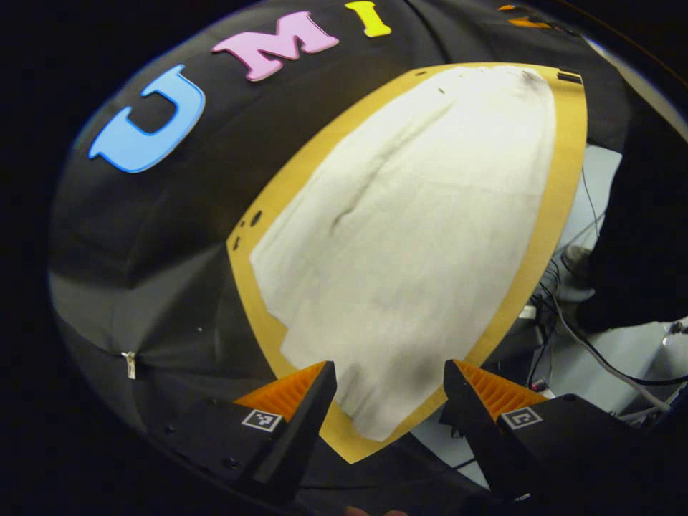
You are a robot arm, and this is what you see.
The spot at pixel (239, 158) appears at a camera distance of 0.561 meters.
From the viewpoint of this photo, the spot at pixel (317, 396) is 0.100 meters away.
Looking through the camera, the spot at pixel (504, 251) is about 0.158 meters away.
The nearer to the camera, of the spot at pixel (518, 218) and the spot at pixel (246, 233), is the spot at pixel (518, 218).
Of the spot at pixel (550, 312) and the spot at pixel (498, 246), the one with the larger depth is the spot at pixel (550, 312).
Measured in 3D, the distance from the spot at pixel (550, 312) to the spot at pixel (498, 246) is 0.682 meters.
